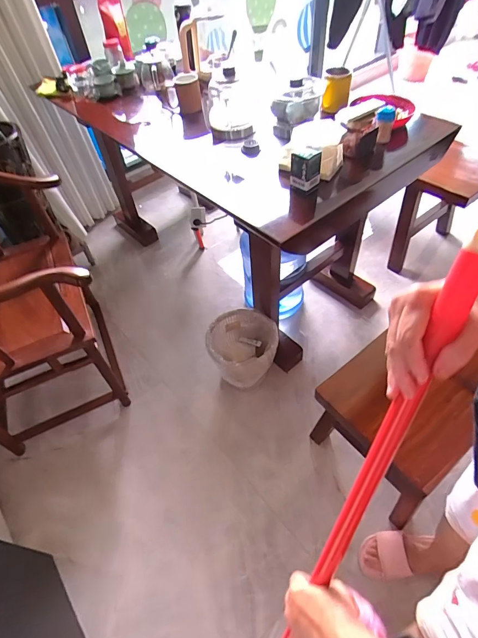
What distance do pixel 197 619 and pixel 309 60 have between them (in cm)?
281.3

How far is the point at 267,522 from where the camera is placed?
109.6 centimetres

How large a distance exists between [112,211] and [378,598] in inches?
71.52

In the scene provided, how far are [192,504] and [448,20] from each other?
2.811 metres

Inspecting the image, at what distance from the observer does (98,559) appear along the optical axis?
1.143m

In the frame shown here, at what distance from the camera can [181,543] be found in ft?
3.509

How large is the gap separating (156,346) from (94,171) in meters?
0.874

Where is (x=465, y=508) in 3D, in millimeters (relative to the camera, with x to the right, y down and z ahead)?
(366, 306, 594)

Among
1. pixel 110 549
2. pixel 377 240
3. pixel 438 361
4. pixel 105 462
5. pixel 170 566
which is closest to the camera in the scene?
pixel 438 361

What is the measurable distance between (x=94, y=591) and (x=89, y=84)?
5.196 ft

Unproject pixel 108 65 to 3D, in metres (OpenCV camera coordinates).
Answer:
(-0.399, -0.776, 1.105)

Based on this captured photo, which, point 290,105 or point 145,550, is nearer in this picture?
point 290,105

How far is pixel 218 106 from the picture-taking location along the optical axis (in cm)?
100.1

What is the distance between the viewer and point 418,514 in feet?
3.409

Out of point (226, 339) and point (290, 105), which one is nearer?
point (290, 105)

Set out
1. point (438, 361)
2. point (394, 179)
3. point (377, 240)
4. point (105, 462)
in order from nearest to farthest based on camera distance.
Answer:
point (438, 361) < point (394, 179) < point (105, 462) < point (377, 240)

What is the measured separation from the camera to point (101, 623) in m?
1.025

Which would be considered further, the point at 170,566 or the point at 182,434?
the point at 182,434

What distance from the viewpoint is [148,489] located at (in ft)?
3.735

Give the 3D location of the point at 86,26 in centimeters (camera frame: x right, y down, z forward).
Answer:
(-53.7, -102.8, 127.0)

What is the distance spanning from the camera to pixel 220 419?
4.351 feet

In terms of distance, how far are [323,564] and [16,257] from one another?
1259 millimetres

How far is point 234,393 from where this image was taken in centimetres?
138.5
